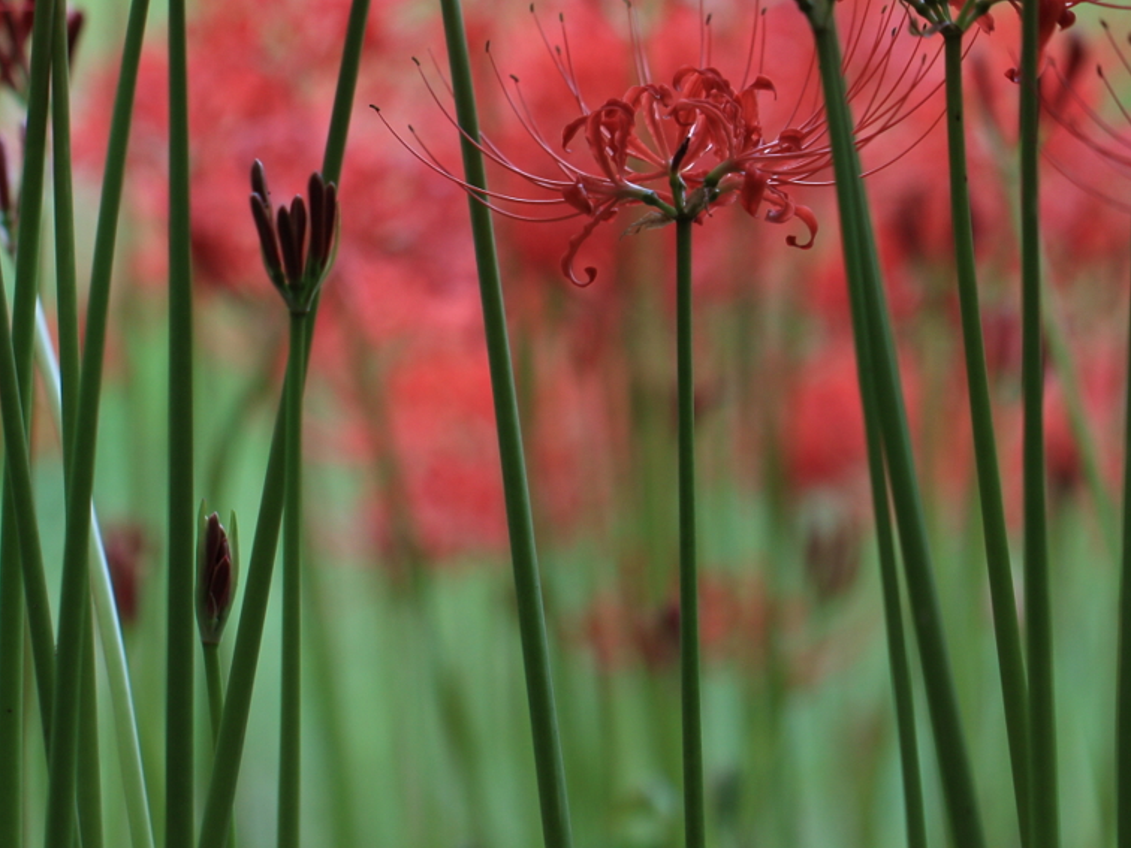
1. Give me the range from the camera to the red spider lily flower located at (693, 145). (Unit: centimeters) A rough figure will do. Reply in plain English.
Relative to the camera, the red spider lily flower located at (693, 145) sits at a depth of 59 cm.
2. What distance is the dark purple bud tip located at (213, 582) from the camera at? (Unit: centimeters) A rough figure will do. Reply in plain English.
The camera is separated from the dark purple bud tip located at (213, 582) by 62 cm.
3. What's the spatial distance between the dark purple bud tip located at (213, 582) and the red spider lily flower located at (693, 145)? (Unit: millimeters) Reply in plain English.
The actual distance between the dark purple bud tip located at (213, 582) and the red spider lily flower located at (693, 145) is close to 205 mm.
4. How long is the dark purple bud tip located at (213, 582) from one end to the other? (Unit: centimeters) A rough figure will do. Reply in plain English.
The overall length of the dark purple bud tip located at (213, 582) works out to 4 cm.
